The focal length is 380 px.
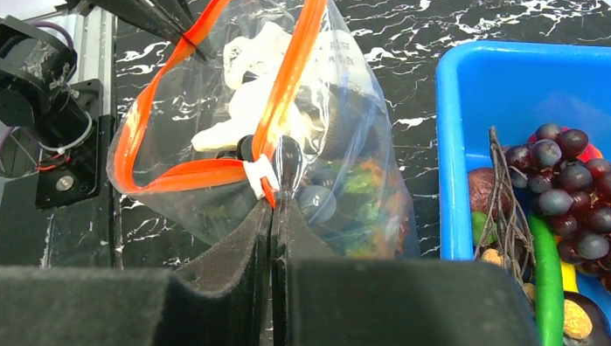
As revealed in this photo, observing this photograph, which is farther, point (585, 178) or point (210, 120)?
point (585, 178)

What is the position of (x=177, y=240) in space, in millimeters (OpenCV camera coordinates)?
(-130, 68, 382)

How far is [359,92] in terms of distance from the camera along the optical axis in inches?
7.59

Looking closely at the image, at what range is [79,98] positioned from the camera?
500 millimetres

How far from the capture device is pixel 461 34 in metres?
0.52

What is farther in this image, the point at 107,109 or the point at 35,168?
the point at 107,109

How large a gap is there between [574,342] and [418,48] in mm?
386

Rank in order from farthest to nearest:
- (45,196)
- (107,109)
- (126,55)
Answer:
(126,55) → (107,109) → (45,196)

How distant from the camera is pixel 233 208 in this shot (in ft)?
0.56

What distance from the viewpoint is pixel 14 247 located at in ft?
1.27

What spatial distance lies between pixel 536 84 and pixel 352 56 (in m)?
0.23

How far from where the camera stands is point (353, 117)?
0.19 meters

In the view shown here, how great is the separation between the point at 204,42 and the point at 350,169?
135 mm

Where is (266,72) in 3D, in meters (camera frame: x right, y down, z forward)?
(-0.023, -0.059, 0.222)

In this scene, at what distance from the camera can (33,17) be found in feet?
2.07

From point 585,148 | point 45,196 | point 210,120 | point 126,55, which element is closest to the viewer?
point 210,120

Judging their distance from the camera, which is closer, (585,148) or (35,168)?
(585,148)

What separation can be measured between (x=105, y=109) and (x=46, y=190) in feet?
0.42

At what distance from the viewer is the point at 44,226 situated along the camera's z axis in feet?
1.31

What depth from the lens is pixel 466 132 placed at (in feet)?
1.24

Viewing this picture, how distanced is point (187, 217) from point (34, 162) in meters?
0.38

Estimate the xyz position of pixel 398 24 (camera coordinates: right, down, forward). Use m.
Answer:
(0.134, -0.215, 0.544)

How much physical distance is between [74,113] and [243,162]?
0.37 metres
